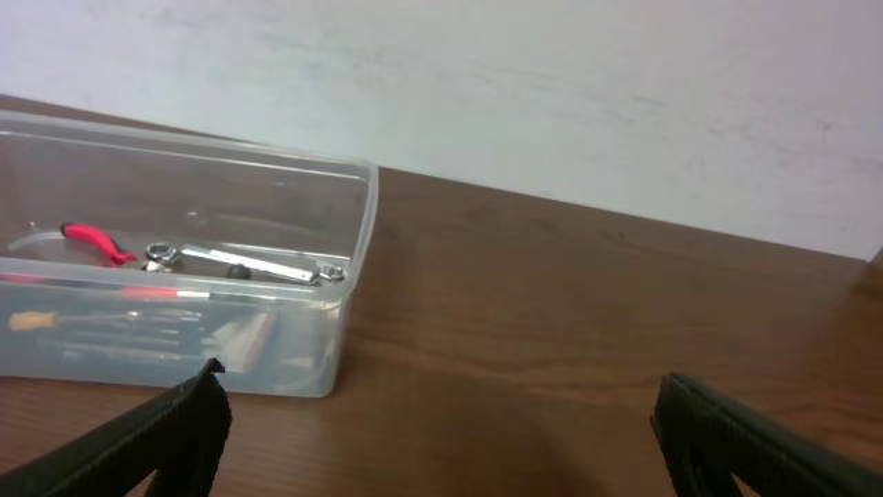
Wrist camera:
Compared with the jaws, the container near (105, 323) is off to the left.
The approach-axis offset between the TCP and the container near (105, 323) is 0.13 m.
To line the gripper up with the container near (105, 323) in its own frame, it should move 0.18 m to the left and 0.07 m down.
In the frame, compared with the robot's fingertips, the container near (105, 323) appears higher.
